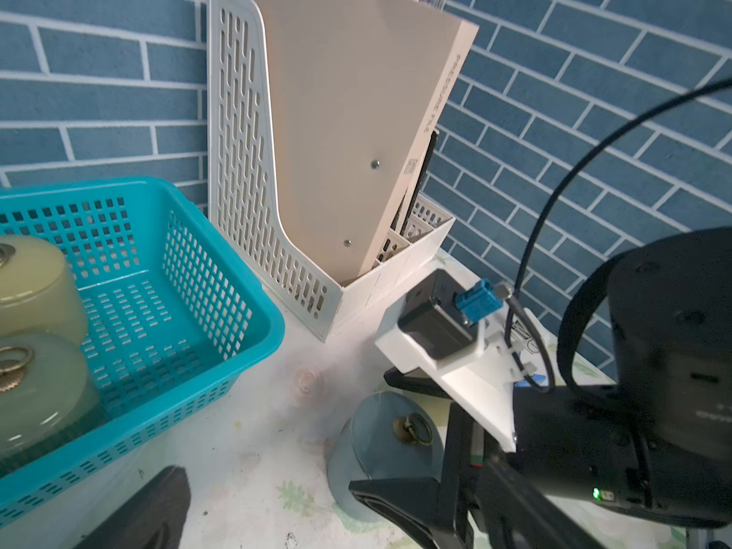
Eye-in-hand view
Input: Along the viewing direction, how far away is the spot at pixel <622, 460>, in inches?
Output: 5.9in
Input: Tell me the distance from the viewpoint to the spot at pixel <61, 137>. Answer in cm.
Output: 30.9cm
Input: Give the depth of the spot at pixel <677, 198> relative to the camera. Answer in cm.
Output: 49.5cm
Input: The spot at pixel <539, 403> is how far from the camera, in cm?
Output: 18.2cm
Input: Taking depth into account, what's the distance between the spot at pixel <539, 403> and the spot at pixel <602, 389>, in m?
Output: 0.032m
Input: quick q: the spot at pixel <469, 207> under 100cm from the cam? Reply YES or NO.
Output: YES
